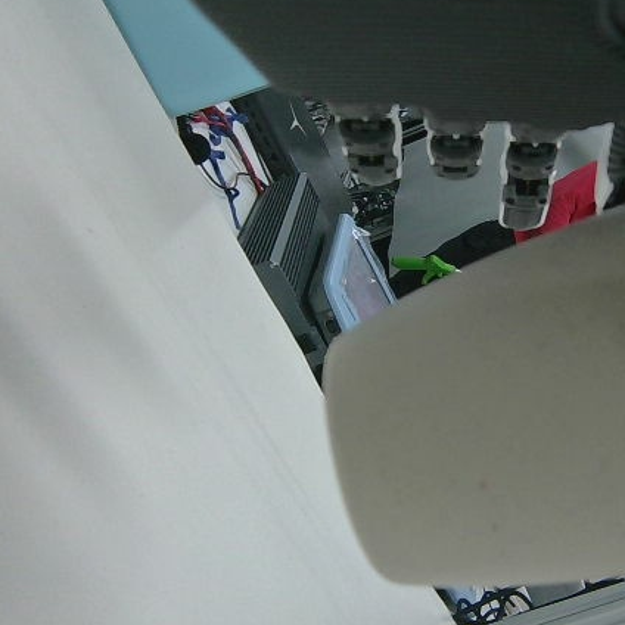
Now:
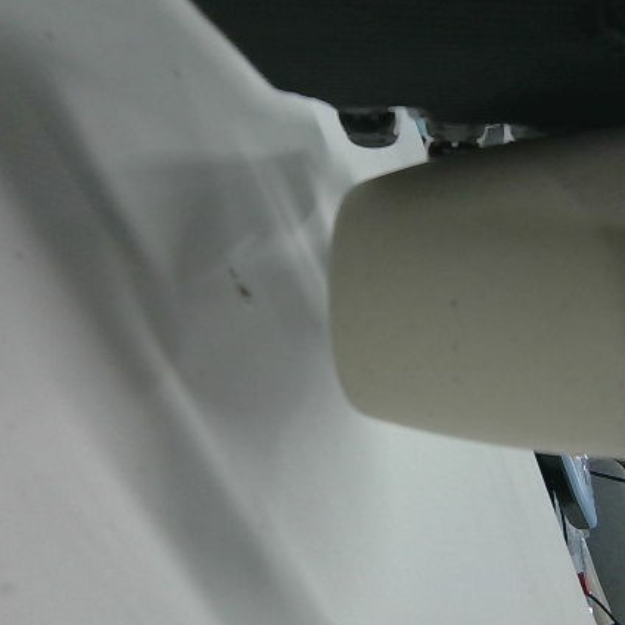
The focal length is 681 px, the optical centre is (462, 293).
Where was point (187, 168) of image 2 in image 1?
out of view
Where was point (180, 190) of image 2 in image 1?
out of view
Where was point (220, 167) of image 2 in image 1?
out of view
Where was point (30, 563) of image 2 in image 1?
out of view
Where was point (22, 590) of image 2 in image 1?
out of view
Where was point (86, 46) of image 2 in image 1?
out of view
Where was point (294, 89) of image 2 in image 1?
on the gripper
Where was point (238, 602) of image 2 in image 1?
out of view
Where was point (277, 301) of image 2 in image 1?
out of view
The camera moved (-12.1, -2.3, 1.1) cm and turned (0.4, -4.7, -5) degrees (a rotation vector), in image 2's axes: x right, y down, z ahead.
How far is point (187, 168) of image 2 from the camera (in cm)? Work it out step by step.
Same point in image 1: out of view, so can't triangulate
Depth ≈ 16.8 cm
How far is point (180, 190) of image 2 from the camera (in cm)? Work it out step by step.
Same point in image 1: out of view, so can't triangulate
Depth ≈ 16.2 cm
